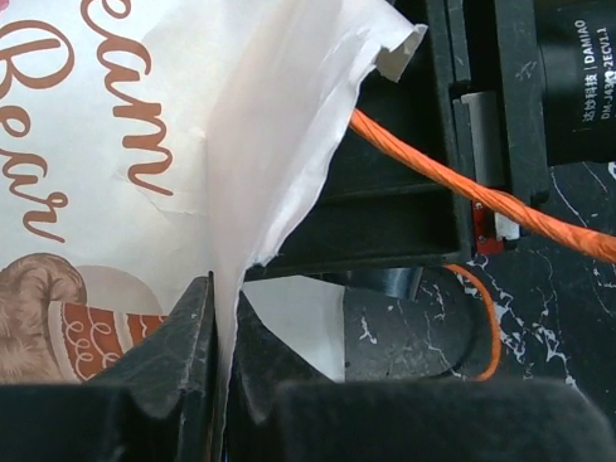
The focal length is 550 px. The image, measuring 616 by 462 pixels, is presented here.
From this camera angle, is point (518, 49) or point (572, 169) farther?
point (572, 169)

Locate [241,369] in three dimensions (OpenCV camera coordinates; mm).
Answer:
(-10, 21, 83)

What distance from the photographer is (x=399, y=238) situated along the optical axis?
0.173 m

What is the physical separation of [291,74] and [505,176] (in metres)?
0.072

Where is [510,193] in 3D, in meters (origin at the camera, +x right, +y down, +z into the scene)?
(0.056, -0.011, 0.164)

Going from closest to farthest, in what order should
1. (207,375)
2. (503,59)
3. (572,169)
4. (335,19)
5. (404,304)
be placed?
(207,375) → (335,19) → (503,59) → (404,304) → (572,169)

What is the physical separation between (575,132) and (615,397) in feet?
0.779

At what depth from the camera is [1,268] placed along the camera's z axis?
146 millimetres

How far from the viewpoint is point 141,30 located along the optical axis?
5.41 inches

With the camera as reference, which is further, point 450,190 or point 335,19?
point 450,190

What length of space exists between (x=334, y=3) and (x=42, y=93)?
8.0cm

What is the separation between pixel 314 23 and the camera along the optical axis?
0.131 metres

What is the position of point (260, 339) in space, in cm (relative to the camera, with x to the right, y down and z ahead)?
(-0.9, 1.9, 9.6)

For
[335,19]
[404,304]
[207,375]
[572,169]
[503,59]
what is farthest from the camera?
[572,169]

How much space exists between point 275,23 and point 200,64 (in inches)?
0.87

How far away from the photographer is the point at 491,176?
16.6cm

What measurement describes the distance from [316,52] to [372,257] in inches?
2.76

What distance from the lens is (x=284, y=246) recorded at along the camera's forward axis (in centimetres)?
17.8

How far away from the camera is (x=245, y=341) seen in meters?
0.094

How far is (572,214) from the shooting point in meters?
0.367

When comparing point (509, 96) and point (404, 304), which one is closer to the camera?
point (509, 96)

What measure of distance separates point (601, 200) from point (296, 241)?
27.3 cm

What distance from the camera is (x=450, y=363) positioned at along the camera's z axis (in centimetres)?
32.6
